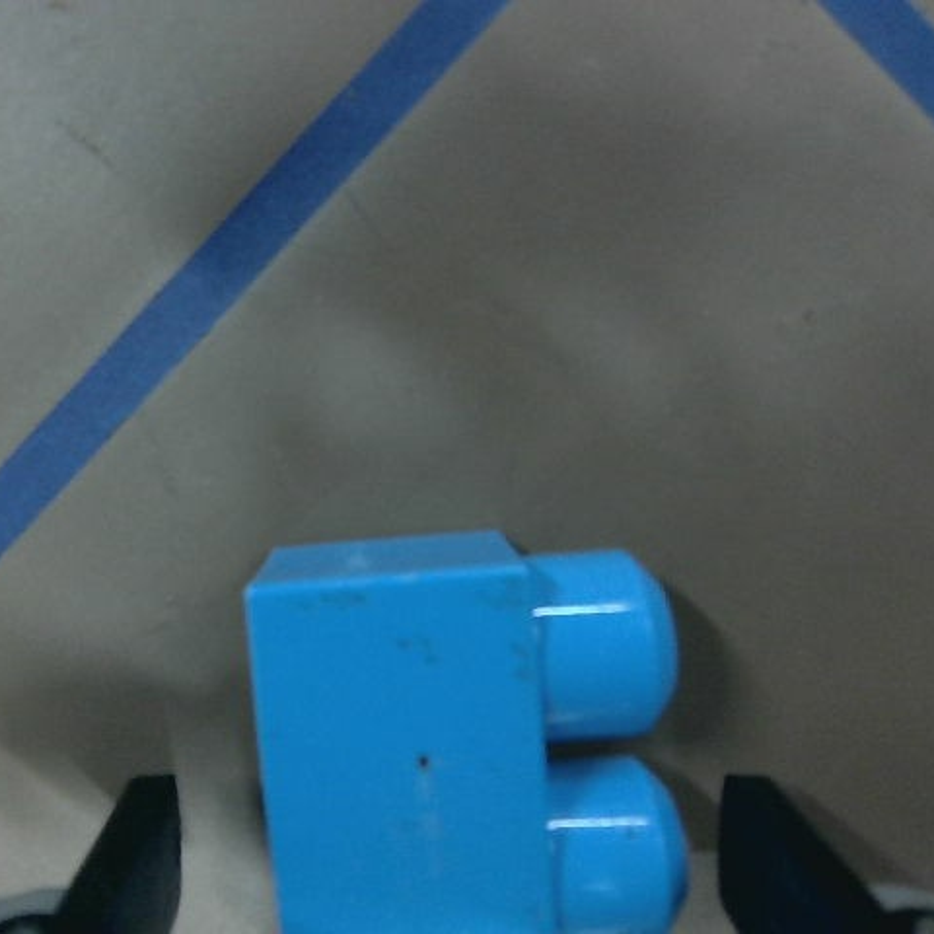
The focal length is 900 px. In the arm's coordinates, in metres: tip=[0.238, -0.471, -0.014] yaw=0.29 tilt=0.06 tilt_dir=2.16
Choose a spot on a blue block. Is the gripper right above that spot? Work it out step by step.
Blue block: at (423, 662)
Going straight down, the gripper lands at: (456, 794)
Error right in the image: about -0.006 m
Error up in the image: about 0.035 m
Image right, in the arm's axes = (cos(yaw), sin(yaw)) = (cos(0.29), sin(0.29)) = (0.958, 0.286)
Image up, in the arm's axes = (-sin(yaw), cos(yaw)) = (-0.286, 0.958)
Move = error right * image right + error up * image up = -0.006 * (0.958, 0.286) + 0.035 * (-0.286, 0.958) = (-0.016, 0.032) m
Goal = tip + move = (0.238, -0.471) + (-0.016, 0.032) = (0.222, -0.439) m
Distance to move = sqrt((-0.016)^2 + 0.032^2) = 0.036 m
Lined up (within 0.02 m)? 0.036 >= 0.02, so no
